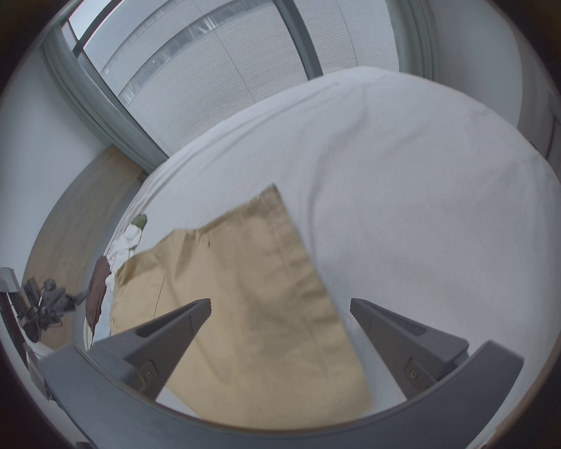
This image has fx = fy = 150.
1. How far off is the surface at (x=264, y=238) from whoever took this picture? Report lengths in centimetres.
About 18.5 cm.
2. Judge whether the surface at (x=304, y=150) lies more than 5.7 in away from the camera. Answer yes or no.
yes
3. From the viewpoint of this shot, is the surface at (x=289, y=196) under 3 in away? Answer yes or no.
no
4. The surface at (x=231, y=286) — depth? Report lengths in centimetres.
17.0 cm from the camera.
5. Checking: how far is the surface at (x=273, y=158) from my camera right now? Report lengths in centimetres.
That's 28.1 cm.
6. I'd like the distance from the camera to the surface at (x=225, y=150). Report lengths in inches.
It's roughly 16.9 in from the lens.
